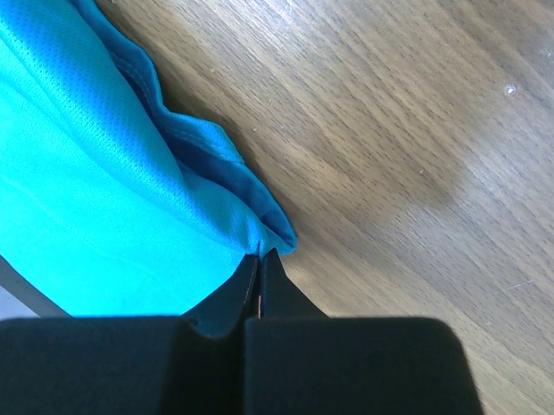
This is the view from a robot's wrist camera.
what's the real distance the spot at <406, 9> to the spot at <519, 106>
40 mm.
The spot at <444, 113> is how far from the camera?
103 mm.
Distance of the spot at <423, 70> from the lens?
99 mm.
Please identify which of the spot at <186, 164> and the spot at <186, 301> is nearest the camera.
The spot at <186, 164>.
From the camera, how far is the spot at <144, 118>?
118 mm.
What's the camera depth reading for the spot at <519, 106>?
94 mm.
